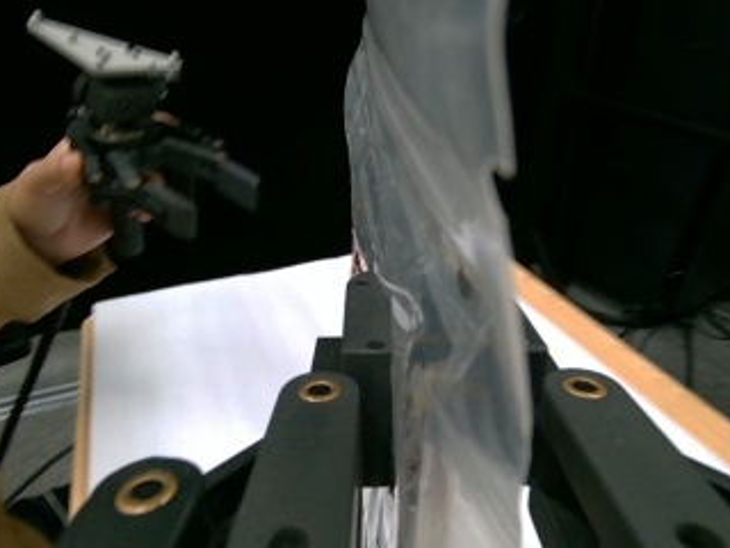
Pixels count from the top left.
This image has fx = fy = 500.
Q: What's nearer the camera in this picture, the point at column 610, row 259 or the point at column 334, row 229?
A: Depth-wise, of the point at column 610, row 259 and the point at column 334, row 229, the nearer is the point at column 334, row 229.
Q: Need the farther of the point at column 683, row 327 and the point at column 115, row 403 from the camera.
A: In this photo, of the point at column 683, row 327 and the point at column 115, row 403, the more distant one is the point at column 683, row 327.
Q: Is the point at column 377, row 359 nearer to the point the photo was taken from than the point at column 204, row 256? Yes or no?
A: yes
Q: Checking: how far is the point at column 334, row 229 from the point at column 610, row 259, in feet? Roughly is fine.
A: In the real scene, the point at column 334, row 229 and the point at column 610, row 259 are separated by 3 ft, point to point.
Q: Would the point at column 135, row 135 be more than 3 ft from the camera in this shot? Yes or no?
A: no
